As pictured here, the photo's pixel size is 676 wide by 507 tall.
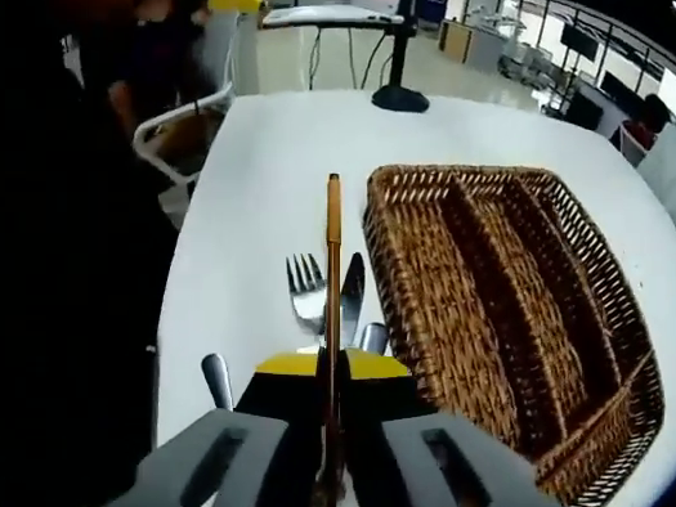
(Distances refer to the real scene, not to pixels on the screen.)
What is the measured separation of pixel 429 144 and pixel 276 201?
9.10 inches

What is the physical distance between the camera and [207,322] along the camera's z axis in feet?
0.624

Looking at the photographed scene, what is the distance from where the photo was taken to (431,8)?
3657 mm

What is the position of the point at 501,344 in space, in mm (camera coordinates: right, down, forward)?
(126, 73, 176)

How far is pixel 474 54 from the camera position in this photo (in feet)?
10.639

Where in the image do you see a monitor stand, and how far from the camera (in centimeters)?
(398, 97), 40.0 centimeters

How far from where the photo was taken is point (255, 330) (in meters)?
0.191

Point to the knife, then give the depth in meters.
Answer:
(350,299), 0.208 meters

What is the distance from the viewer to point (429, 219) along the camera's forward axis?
0.253 meters

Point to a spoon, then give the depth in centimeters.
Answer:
(216, 378), 16.4 centimeters

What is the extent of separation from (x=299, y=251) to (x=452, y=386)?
0.165m

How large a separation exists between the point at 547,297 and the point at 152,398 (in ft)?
1.133

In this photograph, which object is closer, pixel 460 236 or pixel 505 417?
pixel 505 417

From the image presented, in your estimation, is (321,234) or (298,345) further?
(321,234)

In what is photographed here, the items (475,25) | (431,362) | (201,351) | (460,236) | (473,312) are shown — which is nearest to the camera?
(431,362)

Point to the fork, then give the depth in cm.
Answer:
(308, 290), 20.9 cm

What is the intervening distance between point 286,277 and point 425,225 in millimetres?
136

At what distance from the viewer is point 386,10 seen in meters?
0.364

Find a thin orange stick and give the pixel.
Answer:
(334, 267)

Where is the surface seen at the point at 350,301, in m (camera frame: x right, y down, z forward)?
(0.010, 0.037, 0.207)

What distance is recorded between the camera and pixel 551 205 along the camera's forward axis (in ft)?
0.803

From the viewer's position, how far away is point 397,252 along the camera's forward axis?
0.566 feet
